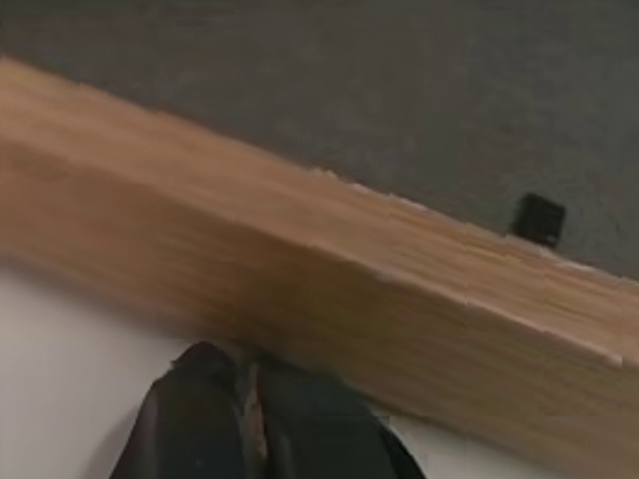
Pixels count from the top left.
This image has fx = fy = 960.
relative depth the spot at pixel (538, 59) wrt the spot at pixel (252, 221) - 2.8 centimetres
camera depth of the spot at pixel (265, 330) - 9.4 centimetres
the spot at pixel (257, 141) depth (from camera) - 9.5 centimetres
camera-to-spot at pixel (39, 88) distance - 8.7 centimetres
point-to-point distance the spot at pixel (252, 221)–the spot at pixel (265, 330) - 1.4 centimetres
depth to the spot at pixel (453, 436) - 10.1 centimetres
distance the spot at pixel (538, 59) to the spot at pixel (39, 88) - 5.6 centimetres
